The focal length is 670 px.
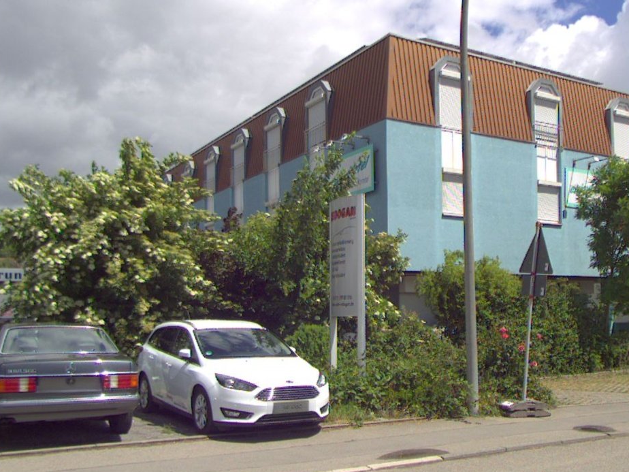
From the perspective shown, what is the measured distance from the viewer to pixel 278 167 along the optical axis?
28865mm

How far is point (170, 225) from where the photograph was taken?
1499cm

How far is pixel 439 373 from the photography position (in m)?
10.5

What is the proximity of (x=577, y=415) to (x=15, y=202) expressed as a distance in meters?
11.1

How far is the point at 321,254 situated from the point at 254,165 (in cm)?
1692

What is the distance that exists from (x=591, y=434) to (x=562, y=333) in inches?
519

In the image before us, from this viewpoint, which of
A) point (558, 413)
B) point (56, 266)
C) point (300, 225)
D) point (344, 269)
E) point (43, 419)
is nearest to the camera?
point (43, 419)

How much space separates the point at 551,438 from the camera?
333 inches

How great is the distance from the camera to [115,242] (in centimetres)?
1384

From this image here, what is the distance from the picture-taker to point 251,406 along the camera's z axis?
322 inches

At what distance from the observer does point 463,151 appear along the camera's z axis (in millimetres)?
10897

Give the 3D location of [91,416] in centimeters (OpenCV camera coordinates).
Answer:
(-312, 242, 922)

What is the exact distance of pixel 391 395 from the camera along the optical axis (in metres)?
10.2

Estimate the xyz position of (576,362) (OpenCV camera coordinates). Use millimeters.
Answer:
(8542, 3946, 21516)

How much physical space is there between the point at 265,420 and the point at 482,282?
12330 millimetres

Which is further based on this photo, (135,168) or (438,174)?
(438,174)

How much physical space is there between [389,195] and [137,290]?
10.8m

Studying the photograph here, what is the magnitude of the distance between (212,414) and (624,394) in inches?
333

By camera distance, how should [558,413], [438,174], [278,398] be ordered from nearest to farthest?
[278,398], [558,413], [438,174]

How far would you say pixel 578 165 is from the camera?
89.5 feet

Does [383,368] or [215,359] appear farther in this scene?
[383,368]

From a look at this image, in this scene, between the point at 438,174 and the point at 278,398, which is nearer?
the point at 278,398

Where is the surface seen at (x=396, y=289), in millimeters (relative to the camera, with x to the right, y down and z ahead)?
(3006, 1916, 24582)
